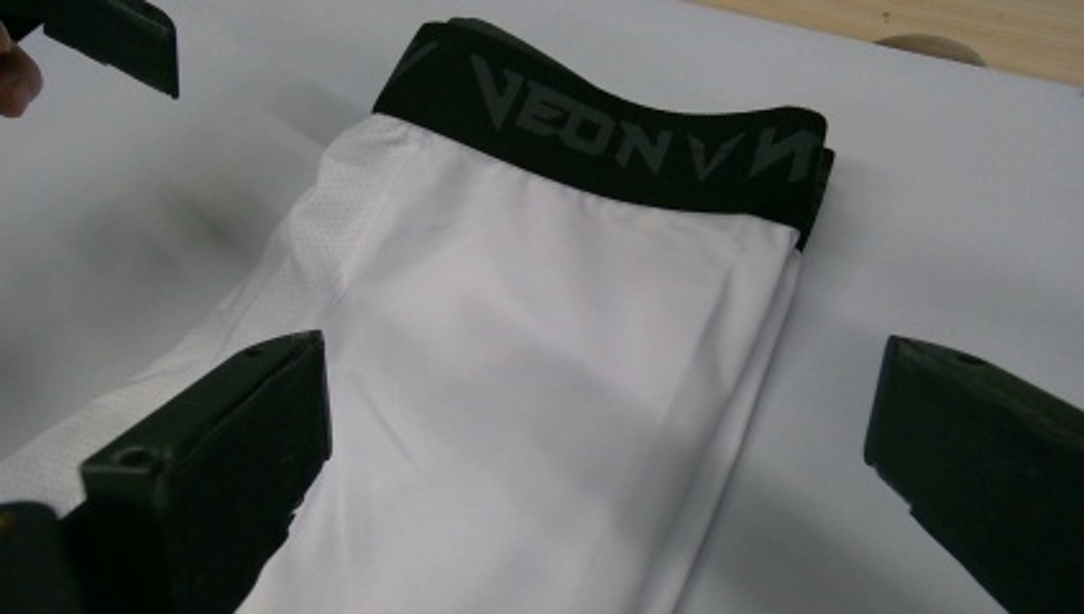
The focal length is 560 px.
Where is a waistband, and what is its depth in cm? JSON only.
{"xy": [476, 85], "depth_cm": 17.9}
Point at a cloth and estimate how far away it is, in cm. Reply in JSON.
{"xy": [533, 254], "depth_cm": 18.3}
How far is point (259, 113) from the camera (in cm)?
28.4
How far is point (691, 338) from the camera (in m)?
0.162
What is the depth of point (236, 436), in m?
0.063
